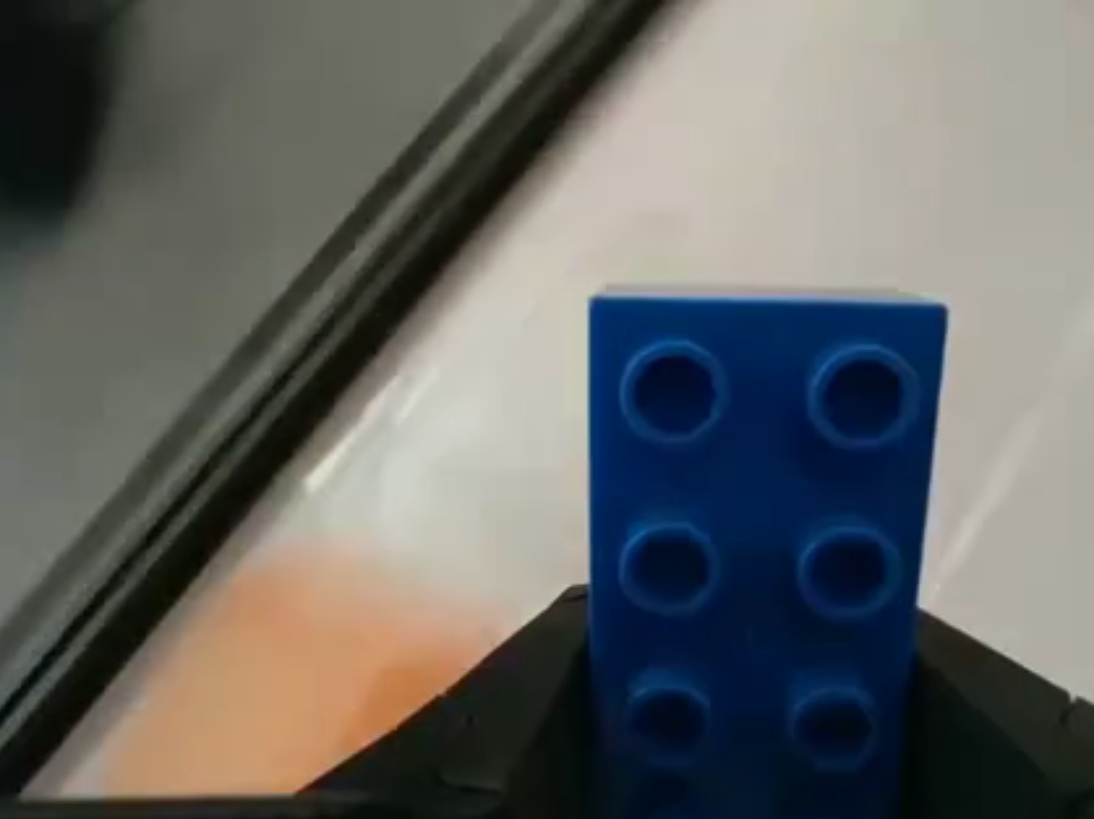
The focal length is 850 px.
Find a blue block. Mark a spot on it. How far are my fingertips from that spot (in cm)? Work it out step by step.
Where the fingertips would meet: pixel (733, 624), depth ≈ 11.0 cm
Blue block: pixel (761, 392), depth ≈ 7.7 cm
Forward = object depth - fingertip depth = 7.7 - 11.0 = -3.3 cm
Right of the fingertips ≈ 0.0 cm
Down from the fingertips ≈ -2.7 cm
Distance = √(forward² + right² + down²) = √((-3.3)² + 0.0² + (-2.7)²) = 4.3 cm
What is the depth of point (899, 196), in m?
0.299
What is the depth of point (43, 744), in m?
0.300
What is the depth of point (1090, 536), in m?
0.234
